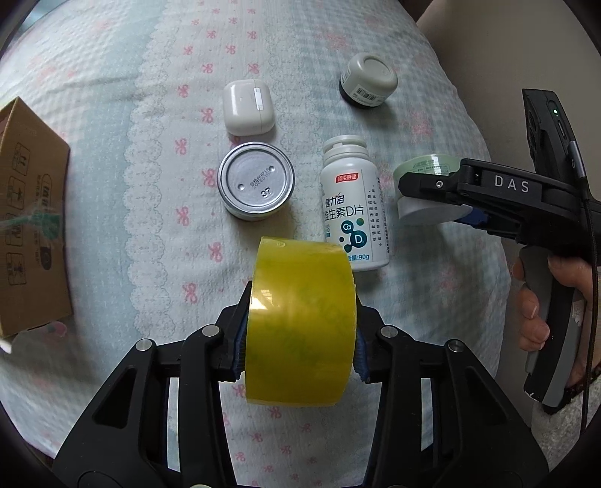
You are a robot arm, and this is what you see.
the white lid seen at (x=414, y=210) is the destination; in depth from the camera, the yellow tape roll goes farther
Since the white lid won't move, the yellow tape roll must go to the right in the image to meet it.
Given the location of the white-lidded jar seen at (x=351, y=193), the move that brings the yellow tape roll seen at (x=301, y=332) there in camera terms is 37 mm to the right, 62 mm up and 89 mm forward.
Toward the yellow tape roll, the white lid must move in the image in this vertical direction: down.
